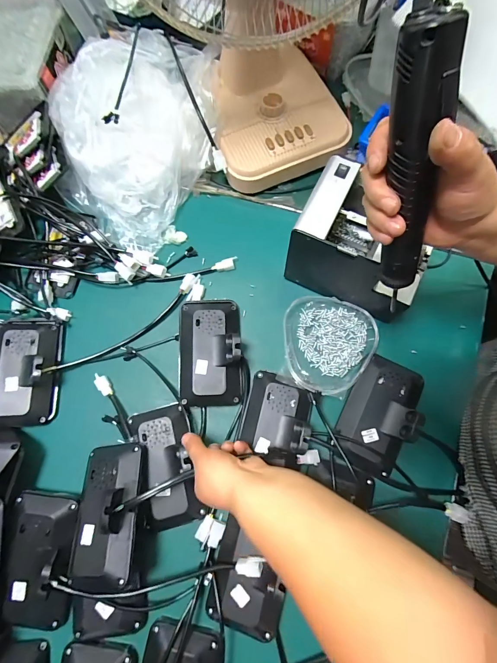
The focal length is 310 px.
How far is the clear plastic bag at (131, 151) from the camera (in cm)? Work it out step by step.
Edges: (131, 29), (131, 249)
Actual size ~ 37.0 cm
Size in the image = 249 - 29 = 220 px
Distance = focal length * actual size / size in the image = 310 * 37.0 / 220 = 52.1 cm
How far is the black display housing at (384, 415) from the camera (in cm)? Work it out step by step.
Edges: (407, 368), (356, 467)
Actual size ~ 15.4 cm
Size in the image = sqrt((407 - 356)**2 + (467 - 368)**2) = 111 px
Distance = focal length * actual size / size in the image = 310 * 15.4 / 111 = 43.0 cm
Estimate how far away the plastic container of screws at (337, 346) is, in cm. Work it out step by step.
Edges: (331, 298), (331, 395)
Actual size ~ 14.9 cm
Size in the image = 395 - 298 = 97 px
Distance = focal length * actual size / size in the image = 310 * 14.9 / 97 = 47.6 cm
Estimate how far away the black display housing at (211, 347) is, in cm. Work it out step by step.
Edges: (208, 300), (212, 407)
Actual size ~ 15.9 cm
Size in the image = sqrt((212 - 208)**2 + (407 - 300)**2) = 107 px
Distance = focal length * actual size / size in the image = 310 * 15.9 / 107 = 46.1 cm
